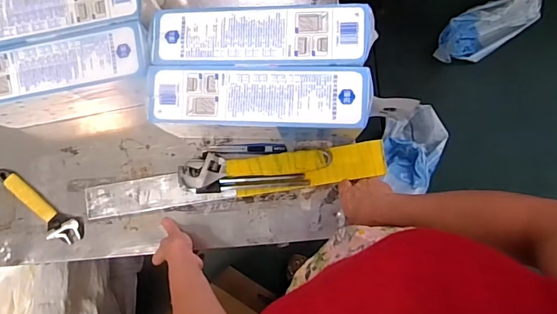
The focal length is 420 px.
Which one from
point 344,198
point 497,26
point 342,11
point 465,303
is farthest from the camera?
point 497,26

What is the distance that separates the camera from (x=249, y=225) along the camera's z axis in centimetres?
74.7

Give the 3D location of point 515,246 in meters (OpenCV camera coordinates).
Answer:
(0.232, 0.088, 0.431)

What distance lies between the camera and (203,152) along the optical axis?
74.0cm

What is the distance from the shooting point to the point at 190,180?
72.2cm

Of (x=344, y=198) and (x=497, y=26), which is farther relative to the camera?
(x=497, y=26)

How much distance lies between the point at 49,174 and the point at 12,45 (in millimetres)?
247

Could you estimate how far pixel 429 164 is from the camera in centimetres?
136.3

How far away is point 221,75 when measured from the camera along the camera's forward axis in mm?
619

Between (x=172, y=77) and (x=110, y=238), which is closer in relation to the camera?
(x=172, y=77)

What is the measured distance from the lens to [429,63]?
152.9cm

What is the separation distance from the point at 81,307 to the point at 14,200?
0.433 metres

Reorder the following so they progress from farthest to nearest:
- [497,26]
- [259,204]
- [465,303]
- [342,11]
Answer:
[497,26]
[259,204]
[342,11]
[465,303]

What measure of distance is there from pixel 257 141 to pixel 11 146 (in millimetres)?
473

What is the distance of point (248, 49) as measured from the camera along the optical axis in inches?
24.35

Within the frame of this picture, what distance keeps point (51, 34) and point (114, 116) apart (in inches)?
7.11

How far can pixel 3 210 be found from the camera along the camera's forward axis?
0.766 metres

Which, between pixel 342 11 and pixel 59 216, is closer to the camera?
pixel 342 11

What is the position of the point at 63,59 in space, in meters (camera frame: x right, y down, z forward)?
(-0.332, -0.150, 0.632)

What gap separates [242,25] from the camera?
2.037ft

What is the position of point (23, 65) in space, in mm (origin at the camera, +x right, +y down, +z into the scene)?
(-395, -141, 630)

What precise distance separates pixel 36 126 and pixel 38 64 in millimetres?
190

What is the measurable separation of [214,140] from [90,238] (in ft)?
0.963
